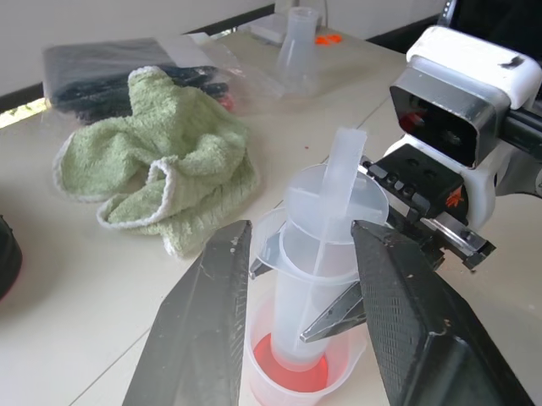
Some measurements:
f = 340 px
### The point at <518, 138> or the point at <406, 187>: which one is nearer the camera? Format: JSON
{"value": "point at <518, 138>"}

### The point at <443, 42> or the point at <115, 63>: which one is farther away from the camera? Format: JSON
{"value": "point at <115, 63>"}

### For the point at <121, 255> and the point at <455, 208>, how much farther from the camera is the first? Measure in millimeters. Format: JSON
{"value_mm": 184}

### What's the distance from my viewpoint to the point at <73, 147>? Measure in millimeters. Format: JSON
{"value_mm": 408}

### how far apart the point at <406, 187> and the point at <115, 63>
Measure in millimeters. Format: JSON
{"value_mm": 466}

